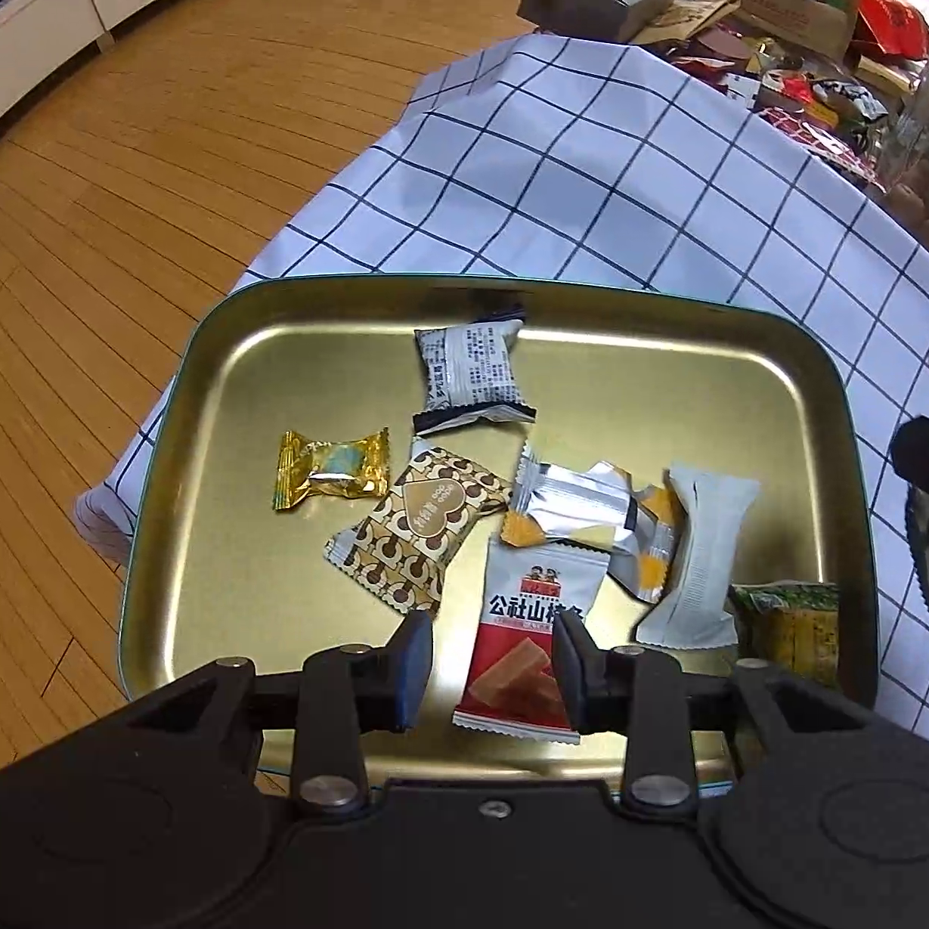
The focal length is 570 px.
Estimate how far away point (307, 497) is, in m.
0.23
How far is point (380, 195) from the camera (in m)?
0.29
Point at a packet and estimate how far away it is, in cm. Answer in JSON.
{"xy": [510, 694], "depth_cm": 20.4}
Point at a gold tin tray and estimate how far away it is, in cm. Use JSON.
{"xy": [632, 380], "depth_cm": 26.1}
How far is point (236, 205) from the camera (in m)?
0.67
